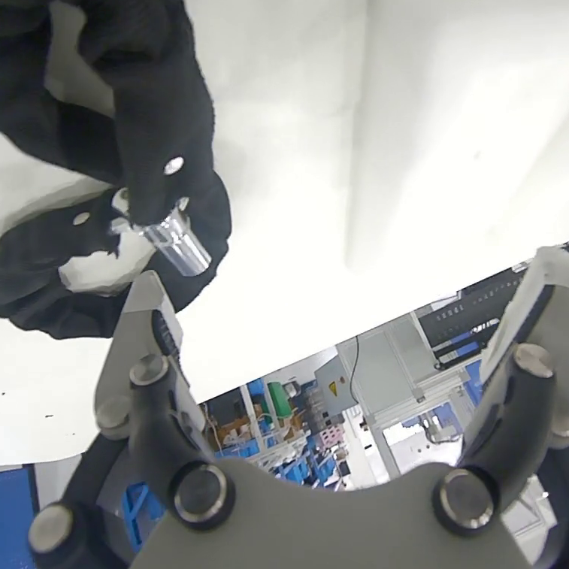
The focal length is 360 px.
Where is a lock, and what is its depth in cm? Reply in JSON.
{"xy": [136, 98], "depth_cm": 9.2}
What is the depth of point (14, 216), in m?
0.151
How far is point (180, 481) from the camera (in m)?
0.064
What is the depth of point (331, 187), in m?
0.220
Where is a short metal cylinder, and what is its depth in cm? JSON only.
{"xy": [180, 243], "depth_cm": 14.9}
